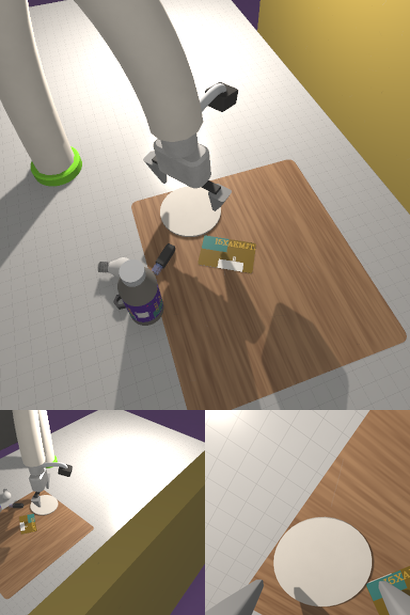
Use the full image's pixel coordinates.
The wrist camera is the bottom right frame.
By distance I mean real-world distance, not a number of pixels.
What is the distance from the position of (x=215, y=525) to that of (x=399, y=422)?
202 mm

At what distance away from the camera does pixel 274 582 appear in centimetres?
18.5

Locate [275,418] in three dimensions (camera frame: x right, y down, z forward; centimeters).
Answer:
(-2.8, -8.4, 14.6)

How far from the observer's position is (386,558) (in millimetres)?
172

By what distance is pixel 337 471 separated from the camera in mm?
154

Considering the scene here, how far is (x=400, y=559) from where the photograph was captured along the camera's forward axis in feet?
0.56

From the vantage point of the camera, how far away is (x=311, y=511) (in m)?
0.16

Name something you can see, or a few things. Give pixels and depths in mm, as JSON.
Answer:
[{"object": "coaster", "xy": [322, 562], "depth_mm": 172}]

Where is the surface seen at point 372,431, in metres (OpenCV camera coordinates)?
(0.059, -0.073, 0.144)

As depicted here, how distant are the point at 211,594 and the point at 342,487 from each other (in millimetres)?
188

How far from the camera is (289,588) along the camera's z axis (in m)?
0.18

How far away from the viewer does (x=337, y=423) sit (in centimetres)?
14.4

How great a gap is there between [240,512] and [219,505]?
0.070ft

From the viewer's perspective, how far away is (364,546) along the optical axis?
0.543ft
